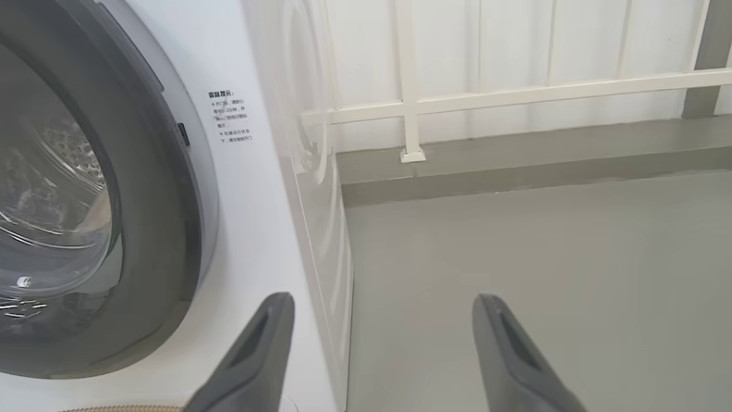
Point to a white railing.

(565, 90)

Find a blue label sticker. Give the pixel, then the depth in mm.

No blue label sticker in view

